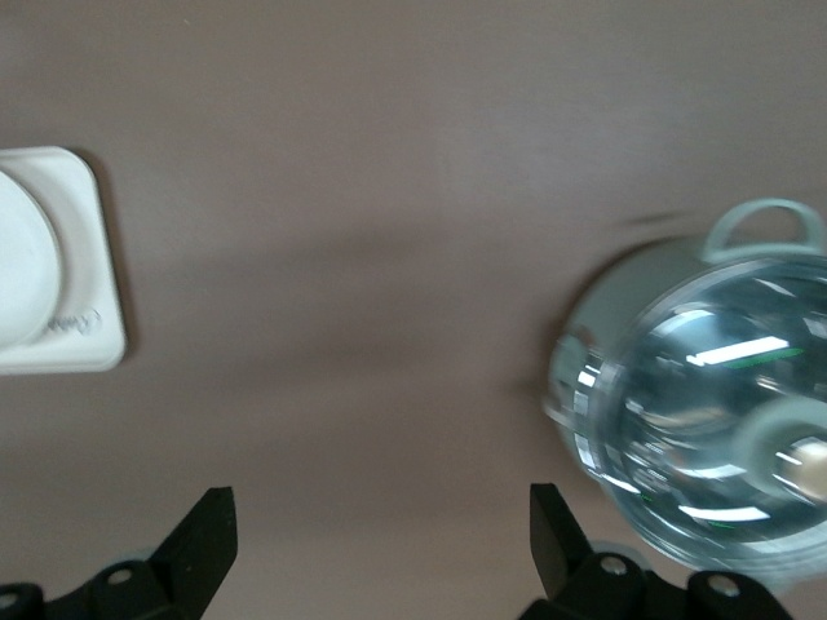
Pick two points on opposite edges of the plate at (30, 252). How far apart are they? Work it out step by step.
Physical size ~ 14.4 cm
Edge pixels: (31, 196), (31, 339)
Size in pixels = 339 - 196 = 143 px
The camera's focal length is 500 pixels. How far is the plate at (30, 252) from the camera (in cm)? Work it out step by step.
Distance from the camera = focal length * physical size / size in pixels = 500 * 14.4 / 143 = 50.3 cm
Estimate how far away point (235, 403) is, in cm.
52.0
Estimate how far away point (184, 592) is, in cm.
11.5
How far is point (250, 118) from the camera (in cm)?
45.4
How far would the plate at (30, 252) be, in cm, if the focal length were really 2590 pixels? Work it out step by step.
Distance from the camera = focal length * physical size / size in pixels = 2590 * 14.4 / 143 = 260.8 cm
